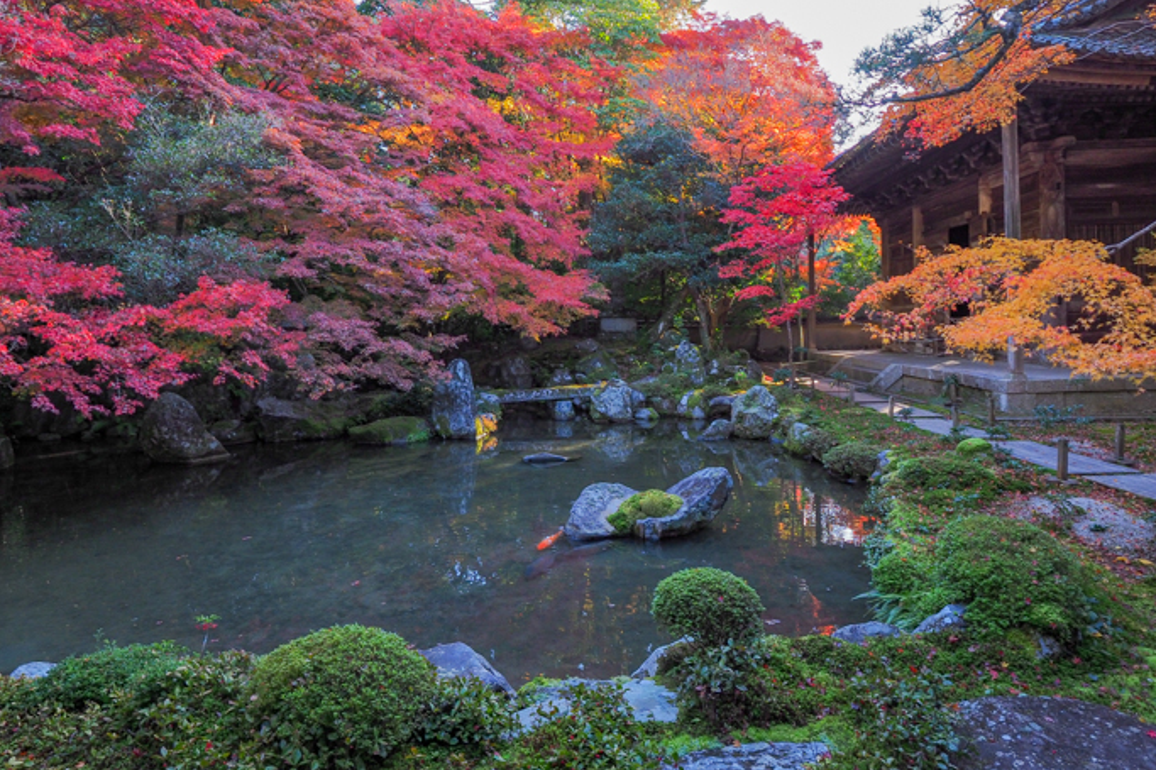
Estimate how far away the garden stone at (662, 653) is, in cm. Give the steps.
Endpoints: (630, 676), (690, 643)
Physical size ≈ 42.6 cm
Apparent size = √((690 - 630)² + (676 - 643)²) = 68 px
Focal length ≈ 620 px
Distance = focal length · physical size / apparent size = 620 · 42.6 / 68 = 388.4 cm
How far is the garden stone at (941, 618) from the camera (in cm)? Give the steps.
Endpoints: (911, 632), (965, 622)
Physical size ≈ 32.5 cm
Apparent size = √((965 - 911)² + (632 - 622)²) = 55 px
Distance = focal length · physical size / apparent size = 620 · 32.5 / 55 = 366.4 cm
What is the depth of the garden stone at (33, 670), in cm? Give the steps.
Endpoints: (11, 672), (54, 667)
Physical size ≈ 27.6 cm
Apparent size = √((54 - 11)² + (672 - 667)²) = 43 px
Distance = focal length · physical size / apparent size = 620 · 27.6 / 43 = 398.0 cm
